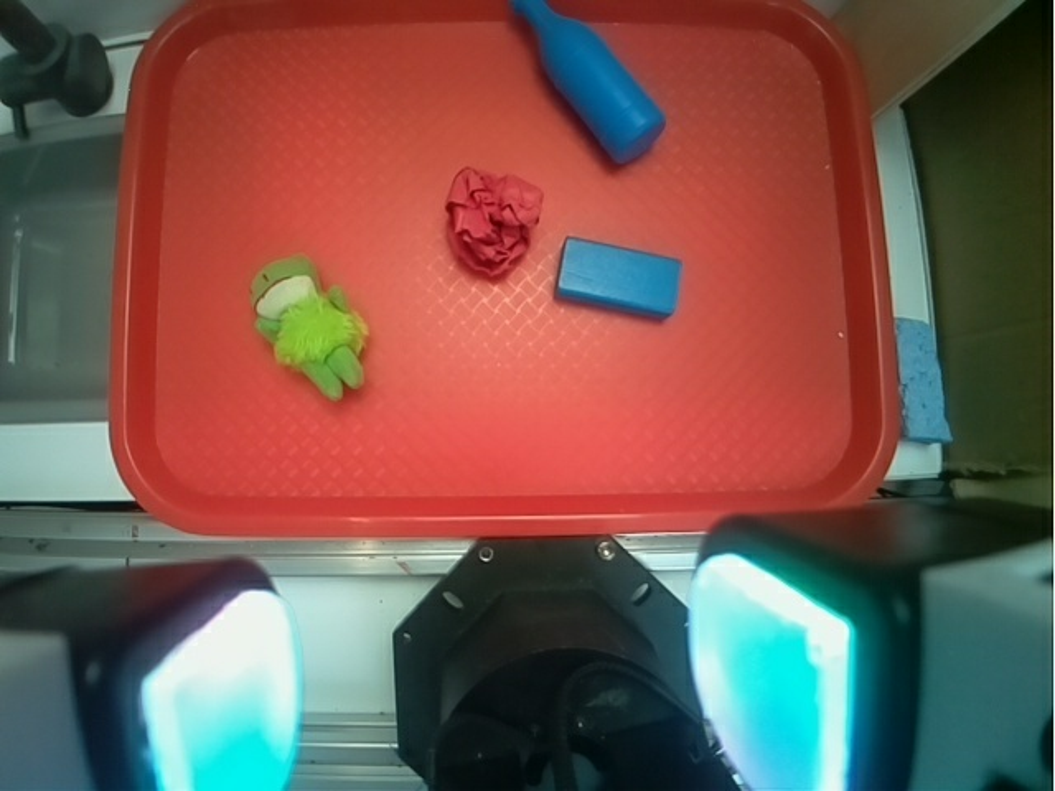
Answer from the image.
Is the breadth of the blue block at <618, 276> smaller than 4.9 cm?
yes
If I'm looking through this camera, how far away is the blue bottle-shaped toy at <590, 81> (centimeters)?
27.6 cm
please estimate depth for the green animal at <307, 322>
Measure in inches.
10.0 in
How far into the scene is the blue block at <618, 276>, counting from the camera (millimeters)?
285 mm
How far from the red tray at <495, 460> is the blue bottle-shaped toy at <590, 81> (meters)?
0.205 m
